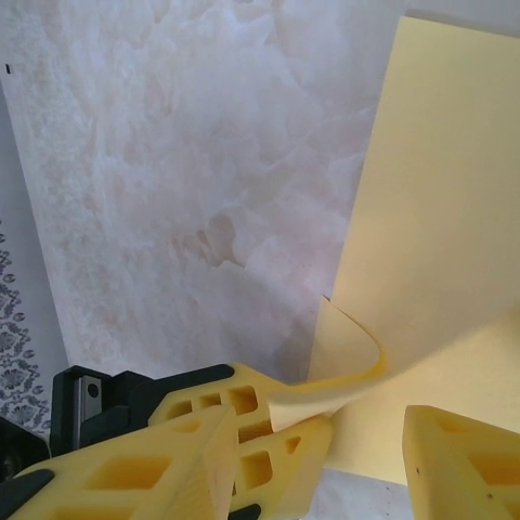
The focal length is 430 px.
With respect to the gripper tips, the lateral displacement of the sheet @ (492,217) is 4.4 centimeters right.
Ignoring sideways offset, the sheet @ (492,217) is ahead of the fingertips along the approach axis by 3.4 centimeters.
